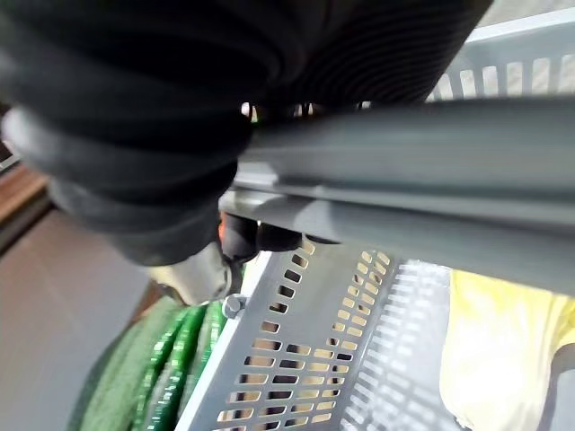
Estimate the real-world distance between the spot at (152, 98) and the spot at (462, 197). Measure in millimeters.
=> 60 mm
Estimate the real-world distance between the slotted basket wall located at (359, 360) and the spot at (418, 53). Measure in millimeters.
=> 280 mm
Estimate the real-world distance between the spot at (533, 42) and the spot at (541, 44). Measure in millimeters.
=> 4 mm
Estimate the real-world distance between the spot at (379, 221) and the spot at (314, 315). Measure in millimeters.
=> 195 mm
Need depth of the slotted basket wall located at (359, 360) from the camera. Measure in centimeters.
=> 28 cm
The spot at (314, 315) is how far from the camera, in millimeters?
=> 243 mm
